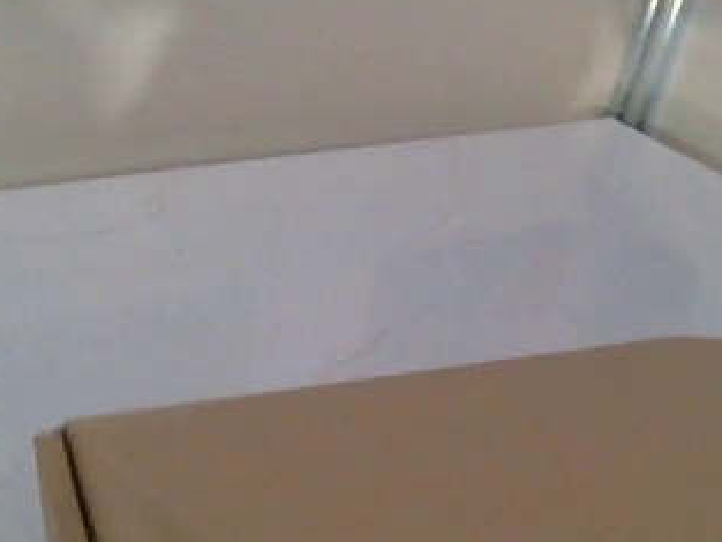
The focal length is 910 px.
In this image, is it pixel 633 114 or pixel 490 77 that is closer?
pixel 490 77

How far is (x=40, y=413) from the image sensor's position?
37.9 cm

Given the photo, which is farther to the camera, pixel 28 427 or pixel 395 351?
pixel 395 351

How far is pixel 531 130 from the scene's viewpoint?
78.0cm

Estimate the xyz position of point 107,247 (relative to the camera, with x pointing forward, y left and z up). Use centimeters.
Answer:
(50.7, 14.0, 1.2)

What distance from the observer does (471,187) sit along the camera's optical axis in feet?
2.142

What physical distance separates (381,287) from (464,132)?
32.1 cm

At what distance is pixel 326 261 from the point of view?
530mm

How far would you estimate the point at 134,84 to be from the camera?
1.985 ft

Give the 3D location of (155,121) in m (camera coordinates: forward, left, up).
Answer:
(0.625, 0.138, 0.100)

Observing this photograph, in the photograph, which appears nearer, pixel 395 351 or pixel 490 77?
pixel 395 351

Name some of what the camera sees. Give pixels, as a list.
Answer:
- lid (561,476)

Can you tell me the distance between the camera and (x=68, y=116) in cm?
58.9

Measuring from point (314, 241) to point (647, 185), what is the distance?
0.300 m

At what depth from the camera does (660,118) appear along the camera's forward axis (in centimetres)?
88.3

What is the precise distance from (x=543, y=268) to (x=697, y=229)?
0.522 ft

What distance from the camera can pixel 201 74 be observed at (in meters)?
0.629

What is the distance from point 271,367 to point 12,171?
0.259 metres
